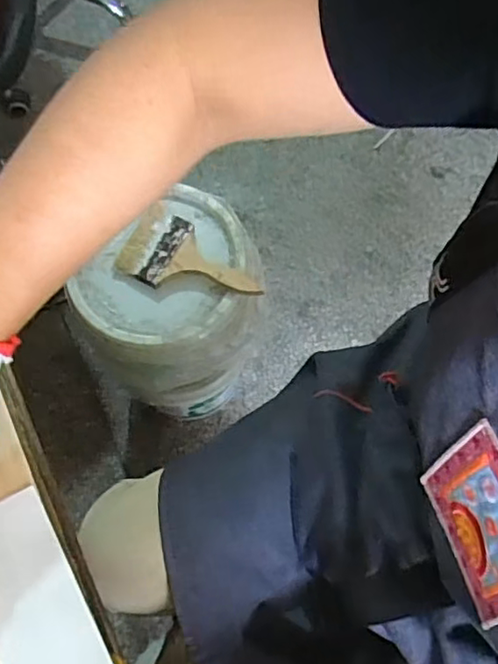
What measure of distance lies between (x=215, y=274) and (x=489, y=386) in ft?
1.877

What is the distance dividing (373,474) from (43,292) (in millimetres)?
270

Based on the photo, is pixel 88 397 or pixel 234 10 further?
pixel 88 397

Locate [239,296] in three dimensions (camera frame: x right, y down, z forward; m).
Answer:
(-0.014, -0.043, 0.817)

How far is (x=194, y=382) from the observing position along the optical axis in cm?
94.0

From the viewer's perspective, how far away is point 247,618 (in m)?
0.524

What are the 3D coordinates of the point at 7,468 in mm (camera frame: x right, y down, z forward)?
(-157, 90, 388)

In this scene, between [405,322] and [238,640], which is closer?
[238,640]

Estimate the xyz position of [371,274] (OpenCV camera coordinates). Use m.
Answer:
(0.255, -0.115, 1.332)

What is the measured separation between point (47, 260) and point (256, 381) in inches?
36.58

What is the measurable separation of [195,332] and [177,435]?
45.5 centimetres

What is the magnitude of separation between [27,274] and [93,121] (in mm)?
86

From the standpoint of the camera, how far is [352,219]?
142.0 cm

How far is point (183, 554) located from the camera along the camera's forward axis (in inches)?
19.95

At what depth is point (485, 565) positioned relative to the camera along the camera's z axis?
0.972ft

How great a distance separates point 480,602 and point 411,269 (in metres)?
1.071

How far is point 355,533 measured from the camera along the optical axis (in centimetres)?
44.7

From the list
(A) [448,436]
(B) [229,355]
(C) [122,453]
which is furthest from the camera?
(C) [122,453]

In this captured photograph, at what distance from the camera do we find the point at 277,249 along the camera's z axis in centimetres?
136.5

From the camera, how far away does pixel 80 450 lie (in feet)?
3.929

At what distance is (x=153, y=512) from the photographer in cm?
52.9

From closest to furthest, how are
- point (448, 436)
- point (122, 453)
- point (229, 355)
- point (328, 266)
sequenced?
1. point (448, 436)
2. point (229, 355)
3. point (122, 453)
4. point (328, 266)

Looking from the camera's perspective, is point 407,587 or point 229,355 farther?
point 229,355
